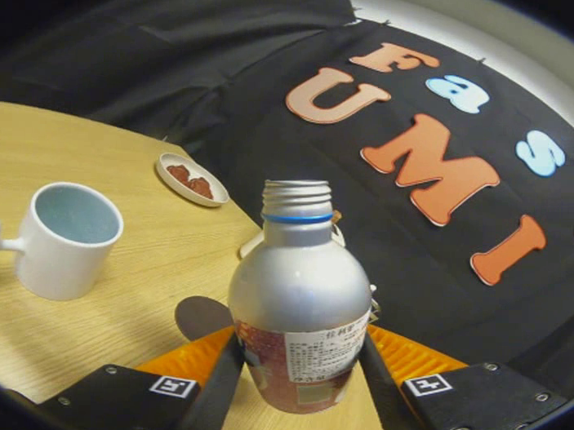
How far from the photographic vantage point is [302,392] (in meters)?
0.106

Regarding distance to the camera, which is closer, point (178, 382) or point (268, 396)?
point (178, 382)

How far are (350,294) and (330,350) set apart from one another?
3.0cm

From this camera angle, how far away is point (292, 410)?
11.4 cm

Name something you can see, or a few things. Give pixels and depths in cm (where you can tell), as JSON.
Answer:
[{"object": "bottle", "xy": [299, 290], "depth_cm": 9.5}, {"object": "coaster", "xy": [201, 316], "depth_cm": 27.1}, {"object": "cup", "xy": [62, 240]}, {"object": "wooden bench", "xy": [9, 168]}]

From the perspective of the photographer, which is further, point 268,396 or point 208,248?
point 208,248

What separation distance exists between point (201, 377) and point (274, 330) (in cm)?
3.9

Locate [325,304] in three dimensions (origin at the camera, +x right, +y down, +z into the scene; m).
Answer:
(0.014, 0.038, 0.094)

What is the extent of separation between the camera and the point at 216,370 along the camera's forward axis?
0.285ft

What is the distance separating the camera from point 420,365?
0.084 metres

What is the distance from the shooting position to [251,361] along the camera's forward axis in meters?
0.111

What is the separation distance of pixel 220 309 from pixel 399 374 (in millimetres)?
267

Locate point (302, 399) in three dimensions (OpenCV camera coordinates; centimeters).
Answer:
(0.7, 11.0, 10.8)

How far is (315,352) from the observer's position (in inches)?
3.79

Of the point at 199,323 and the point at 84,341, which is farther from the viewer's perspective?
the point at 199,323

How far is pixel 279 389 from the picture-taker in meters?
0.108

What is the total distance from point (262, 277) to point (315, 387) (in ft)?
0.238

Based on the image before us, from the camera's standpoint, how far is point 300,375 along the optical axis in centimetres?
10.1
